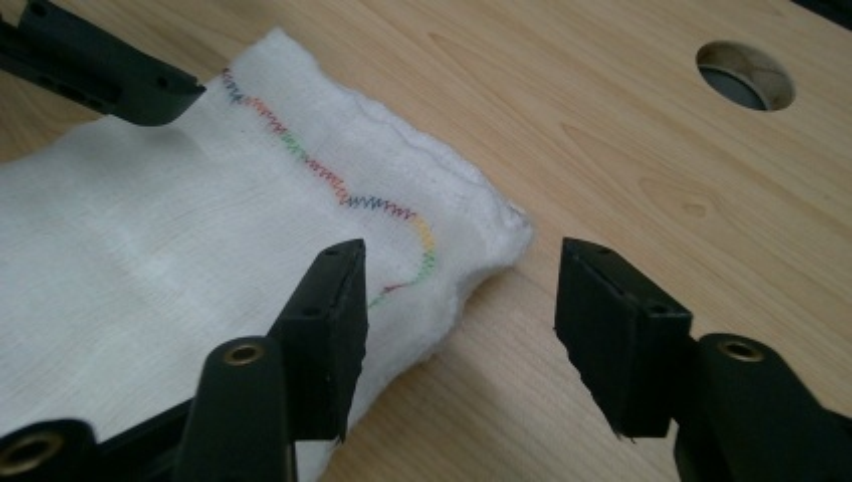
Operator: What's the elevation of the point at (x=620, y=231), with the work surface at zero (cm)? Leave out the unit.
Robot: 0.0
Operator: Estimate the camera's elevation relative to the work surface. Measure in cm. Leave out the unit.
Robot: 13.5
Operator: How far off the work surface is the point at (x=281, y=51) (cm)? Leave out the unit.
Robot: 1.7
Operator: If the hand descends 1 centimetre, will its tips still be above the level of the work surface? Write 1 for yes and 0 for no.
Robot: 1
